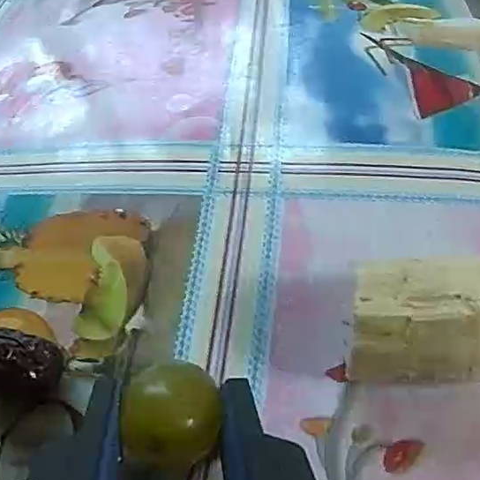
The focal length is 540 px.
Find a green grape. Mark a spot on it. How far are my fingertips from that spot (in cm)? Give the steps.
Where the fingertips would meet: pixel (170, 411), depth ≈ 12.9 cm
Green grape: pixel (173, 416), depth ≈ 10.8 cm
Forward = object depth - fingertip depth = 10.8 - 12.9 = -2.1 cm
Right of the fingertips ≈ 0.0 cm
Down from the fingertips ≈ -0.5 cm
Distance = √(forward² + right² + down²) = √((-2.1)² + 0.0² + (-0.5)²) = 2.2 cm
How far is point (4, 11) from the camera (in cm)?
27.1
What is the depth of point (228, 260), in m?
0.15
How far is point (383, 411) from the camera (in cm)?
12.0
